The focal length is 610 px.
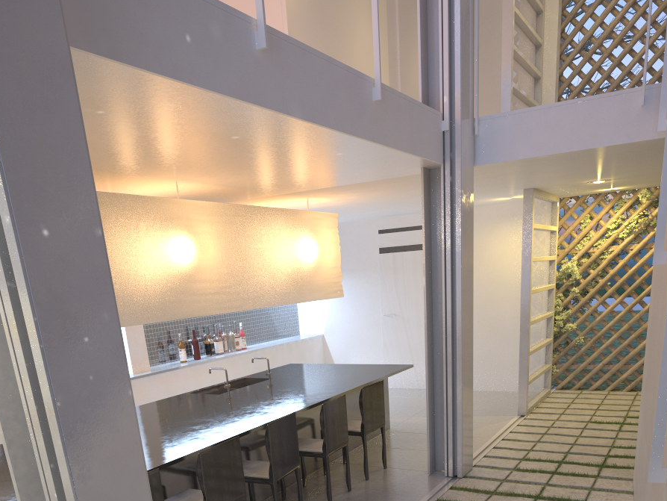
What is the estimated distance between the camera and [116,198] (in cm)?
222

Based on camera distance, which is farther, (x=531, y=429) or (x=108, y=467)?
(x=531, y=429)

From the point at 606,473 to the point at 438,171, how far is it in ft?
4.57

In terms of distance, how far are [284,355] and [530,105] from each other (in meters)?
2.18

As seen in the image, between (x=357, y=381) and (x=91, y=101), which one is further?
(x=357, y=381)

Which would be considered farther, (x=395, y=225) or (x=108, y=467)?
(x=395, y=225)

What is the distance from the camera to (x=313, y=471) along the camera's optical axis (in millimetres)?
2722

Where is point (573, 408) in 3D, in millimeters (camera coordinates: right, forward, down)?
(1464, 3659, 901)

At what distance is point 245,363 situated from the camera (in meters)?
4.17

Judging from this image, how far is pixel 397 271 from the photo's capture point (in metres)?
4.75

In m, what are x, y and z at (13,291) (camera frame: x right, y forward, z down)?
(-0.46, 0.93, 0.06)

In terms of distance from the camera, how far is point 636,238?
414cm

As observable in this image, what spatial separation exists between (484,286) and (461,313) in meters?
1.99

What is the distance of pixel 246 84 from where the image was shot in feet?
5.02

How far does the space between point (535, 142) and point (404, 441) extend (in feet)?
4.91

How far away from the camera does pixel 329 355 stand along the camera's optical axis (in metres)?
5.04

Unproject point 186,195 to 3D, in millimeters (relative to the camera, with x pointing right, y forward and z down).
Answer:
(-621, 2887, -210)

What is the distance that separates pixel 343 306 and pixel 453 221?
8.20ft

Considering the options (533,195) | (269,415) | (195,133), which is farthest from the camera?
(533,195)

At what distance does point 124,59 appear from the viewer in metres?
1.23

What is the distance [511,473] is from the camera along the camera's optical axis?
8.21 ft

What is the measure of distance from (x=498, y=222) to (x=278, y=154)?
2.58 metres

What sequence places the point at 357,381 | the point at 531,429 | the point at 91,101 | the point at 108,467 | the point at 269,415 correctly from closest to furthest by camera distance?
the point at 108,467
the point at 91,101
the point at 269,415
the point at 357,381
the point at 531,429
